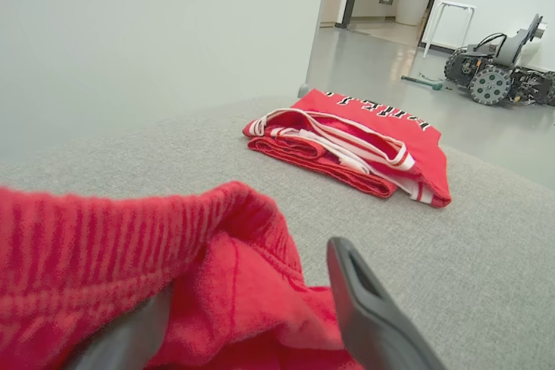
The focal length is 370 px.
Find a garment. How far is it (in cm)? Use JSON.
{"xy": [343, 136], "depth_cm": 34.9}
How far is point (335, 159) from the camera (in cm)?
35.1
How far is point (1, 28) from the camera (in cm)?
50.0
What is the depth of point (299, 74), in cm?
104.6
